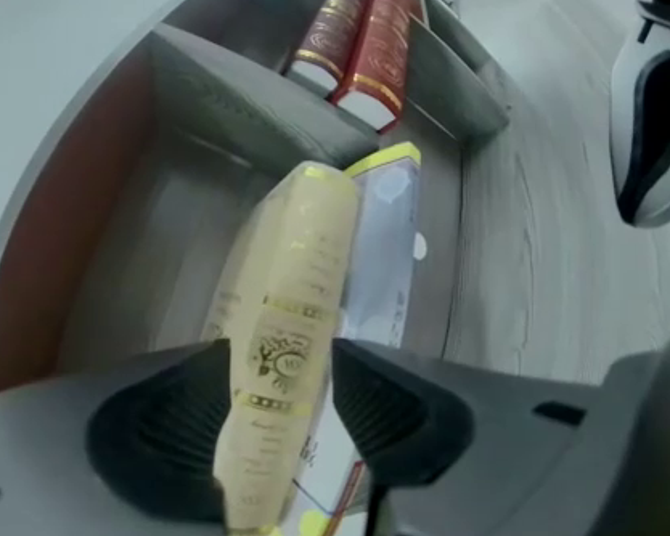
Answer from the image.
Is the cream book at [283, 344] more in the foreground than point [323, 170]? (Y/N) Y
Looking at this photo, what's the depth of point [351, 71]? The depth is 14.7 centimetres.
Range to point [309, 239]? Maybe 12.5 centimetres.
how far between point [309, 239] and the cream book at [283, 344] approx 5.3 centimetres
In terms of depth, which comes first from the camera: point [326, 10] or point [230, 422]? Point [230, 422] is in front.
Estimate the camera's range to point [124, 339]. Estimated at 18.3 centimetres.
